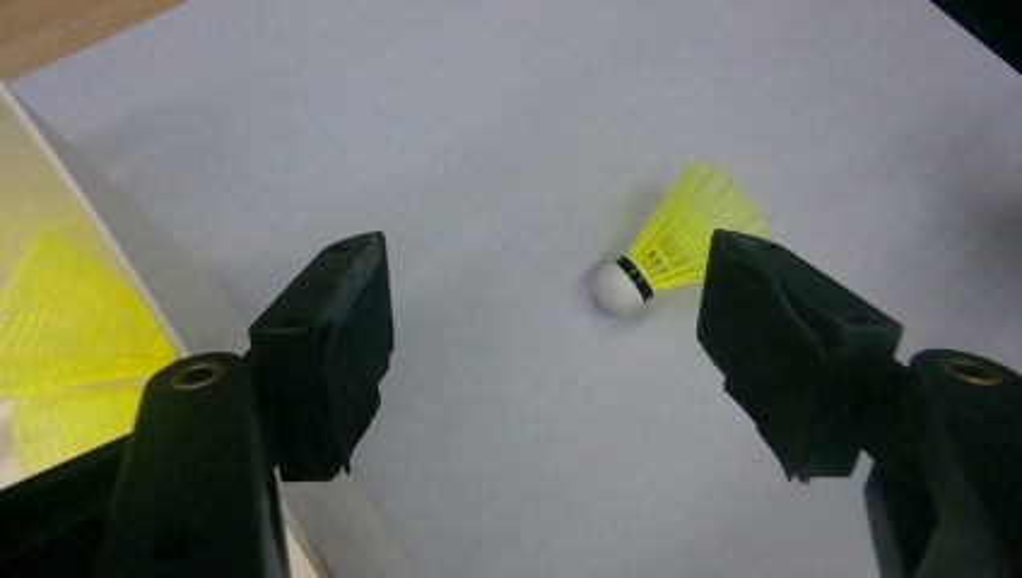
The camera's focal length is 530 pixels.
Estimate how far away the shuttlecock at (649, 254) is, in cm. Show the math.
True span ≈ 8.5 cm
Edge pixels: (594, 293), (743, 191)
Span in the image = √((743 − 594)² + (293 − 191)²) = 181 px
Depth = focal length × true span ÷ span in the image = 530 × 8.5 ÷ 181 = 24.9 cm
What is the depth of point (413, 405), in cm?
25.1
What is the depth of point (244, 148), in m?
0.279
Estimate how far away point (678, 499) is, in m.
0.255
